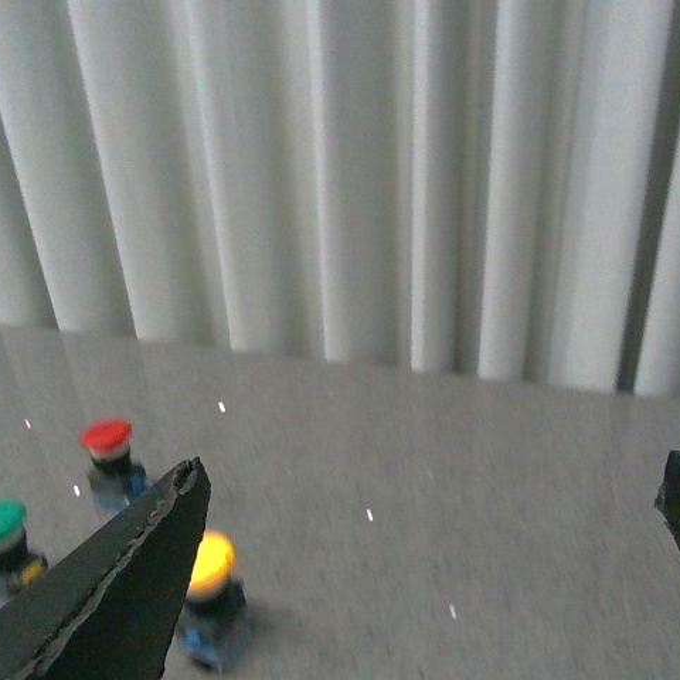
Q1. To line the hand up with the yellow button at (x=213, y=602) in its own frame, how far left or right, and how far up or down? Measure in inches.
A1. Left 3.7 inches / down 7.9 inches.

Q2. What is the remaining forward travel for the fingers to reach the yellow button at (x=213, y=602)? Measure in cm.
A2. Approximately 11.6 centimeters.

